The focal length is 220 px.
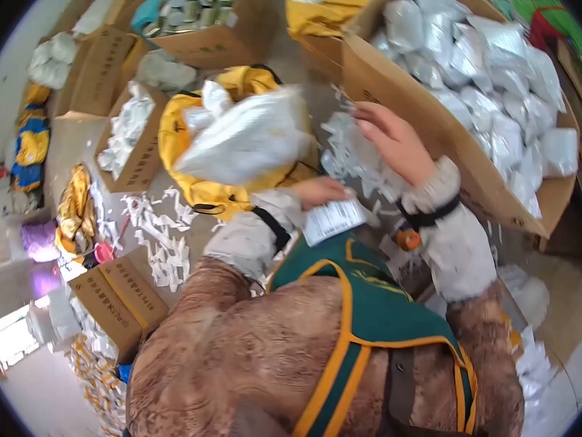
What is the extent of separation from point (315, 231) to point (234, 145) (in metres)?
0.253

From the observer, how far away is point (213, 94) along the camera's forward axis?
0.621m

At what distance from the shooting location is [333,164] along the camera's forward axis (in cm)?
120.2

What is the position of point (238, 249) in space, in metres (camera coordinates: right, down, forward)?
(-0.085, 0.051, 0.355)

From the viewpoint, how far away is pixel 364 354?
161 millimetres

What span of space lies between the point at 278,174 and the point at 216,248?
1.211 ft

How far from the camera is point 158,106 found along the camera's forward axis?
1.076m

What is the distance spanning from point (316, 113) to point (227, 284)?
1140mm

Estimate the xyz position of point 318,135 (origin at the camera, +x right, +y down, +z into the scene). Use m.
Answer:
(0.149, -0.465, 1.181)

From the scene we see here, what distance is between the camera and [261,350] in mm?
156

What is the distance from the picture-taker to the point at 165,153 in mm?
685

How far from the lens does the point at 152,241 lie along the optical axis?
60.88 inches

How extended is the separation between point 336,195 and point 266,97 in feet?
0.814

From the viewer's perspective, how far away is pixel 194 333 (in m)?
0.161

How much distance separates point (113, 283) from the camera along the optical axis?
1.381 metres

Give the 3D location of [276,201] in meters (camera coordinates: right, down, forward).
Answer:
(-0.026, -0.030, 0.404)
